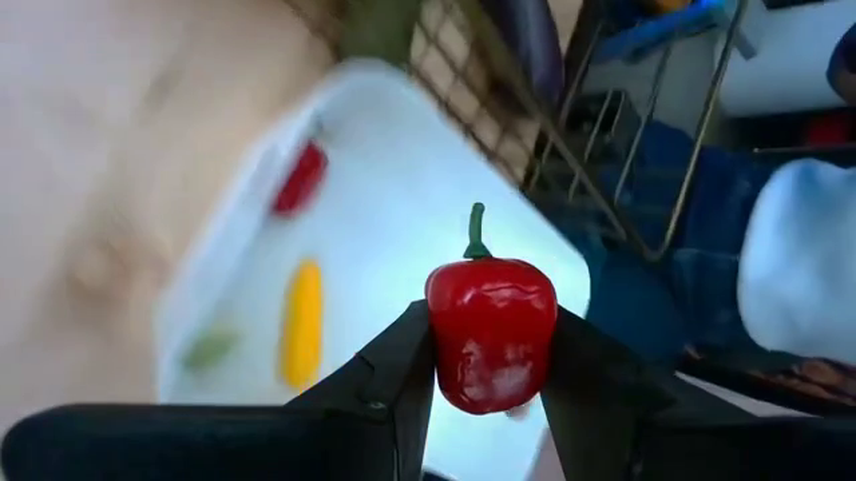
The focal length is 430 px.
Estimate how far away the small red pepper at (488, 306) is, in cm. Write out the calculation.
True span ≈ 2.6 cm
Opposite edges: (429, 316), (555, 297)
Span in pixels = √((555 - 429)² + (316 - 297)²) = 127 px
Distance from the camera = focal length · true span / span in pixels = 430 · 2.6 / 127 = 8.8 cm
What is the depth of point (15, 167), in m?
0.14
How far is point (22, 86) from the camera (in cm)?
14.2
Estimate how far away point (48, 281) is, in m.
0.15
